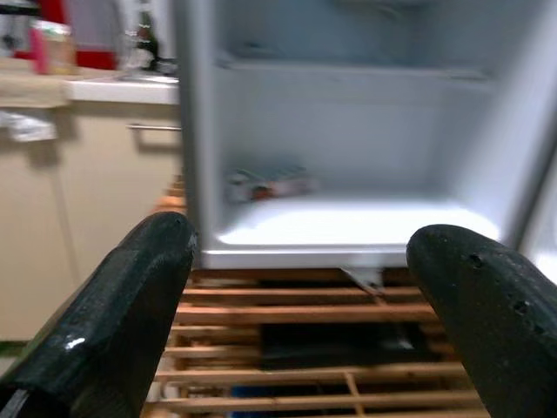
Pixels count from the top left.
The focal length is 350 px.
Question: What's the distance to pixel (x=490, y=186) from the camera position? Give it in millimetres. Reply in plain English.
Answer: 432 millimeters or so.

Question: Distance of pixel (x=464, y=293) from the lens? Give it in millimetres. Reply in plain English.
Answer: It's 77 millimeters away.

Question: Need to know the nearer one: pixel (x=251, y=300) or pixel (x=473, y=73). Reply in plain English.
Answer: It's pixel (x=251, y=300).

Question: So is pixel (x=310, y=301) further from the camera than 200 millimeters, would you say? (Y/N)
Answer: Y

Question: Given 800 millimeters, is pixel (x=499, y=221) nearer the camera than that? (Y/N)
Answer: Y

